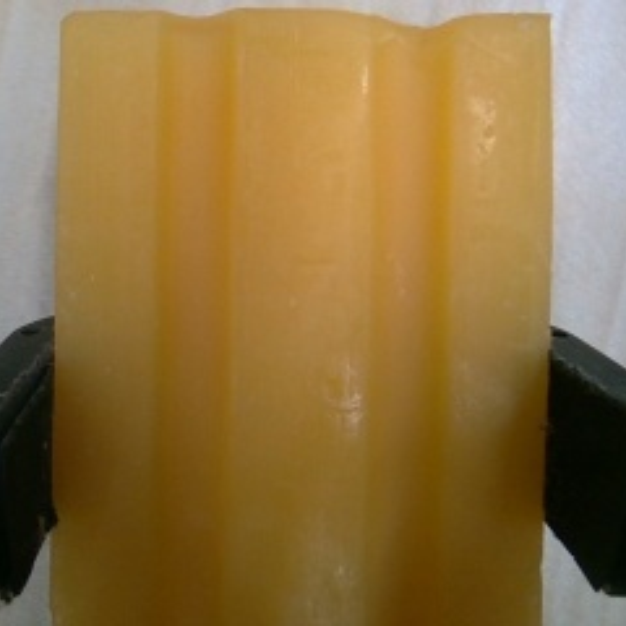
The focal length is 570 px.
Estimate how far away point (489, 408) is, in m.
0.076
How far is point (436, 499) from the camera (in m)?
0.076
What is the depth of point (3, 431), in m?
0.067
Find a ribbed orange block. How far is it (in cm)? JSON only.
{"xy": [301, 293], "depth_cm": 7.4}
